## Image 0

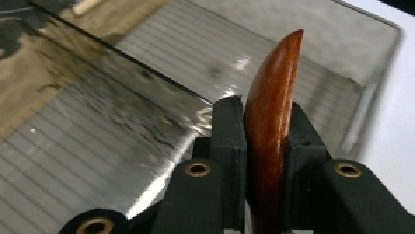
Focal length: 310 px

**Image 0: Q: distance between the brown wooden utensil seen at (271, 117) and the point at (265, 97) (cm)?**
The distance is about 0.6 cm.

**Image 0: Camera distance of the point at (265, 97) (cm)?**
I'd estimate 8.5 cm.

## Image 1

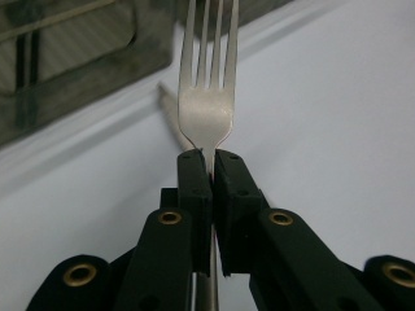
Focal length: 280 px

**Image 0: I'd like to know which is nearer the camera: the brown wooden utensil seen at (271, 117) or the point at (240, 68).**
It's the brown wooden utensil seen at (271, 117).

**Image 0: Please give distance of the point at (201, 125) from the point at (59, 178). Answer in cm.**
Approximately 12.4 cm.

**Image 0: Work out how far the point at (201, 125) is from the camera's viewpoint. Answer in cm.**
It's about 18.6 cm away.

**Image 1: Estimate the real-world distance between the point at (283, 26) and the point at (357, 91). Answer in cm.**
8.7 cm

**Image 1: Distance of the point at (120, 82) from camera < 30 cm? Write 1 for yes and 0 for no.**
1

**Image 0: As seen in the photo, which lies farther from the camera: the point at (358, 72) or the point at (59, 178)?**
The point at (358, 72) is the farther one.

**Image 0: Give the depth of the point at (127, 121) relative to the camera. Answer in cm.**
Close to 24.5 cm.

